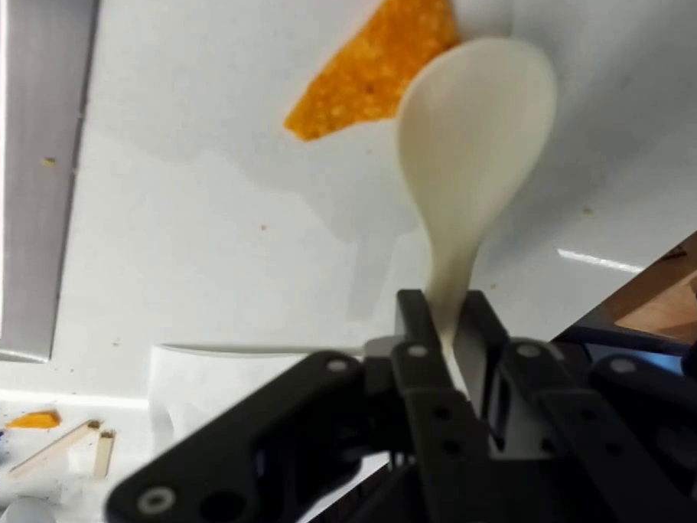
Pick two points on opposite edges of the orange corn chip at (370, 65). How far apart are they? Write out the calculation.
Real size ≈ 1.8 cm
Edge pixels: (346, 44), (403, 93)
Apparent size = sqrt((403 - 346)^2 + (93 - 44)^2) = 75 px
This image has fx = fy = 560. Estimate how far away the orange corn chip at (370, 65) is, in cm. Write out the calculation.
Depth = focal length * real size / apparent size = 560 * 1.8 / 75 = 13.4 cm
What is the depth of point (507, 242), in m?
0.191
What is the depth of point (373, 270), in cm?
19.4
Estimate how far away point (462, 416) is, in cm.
9.8
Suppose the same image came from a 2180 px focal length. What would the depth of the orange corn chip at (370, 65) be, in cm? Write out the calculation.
Depth = focal length * real size / apparent size = 2180 * 1.8 / 75 = 52.3 cm
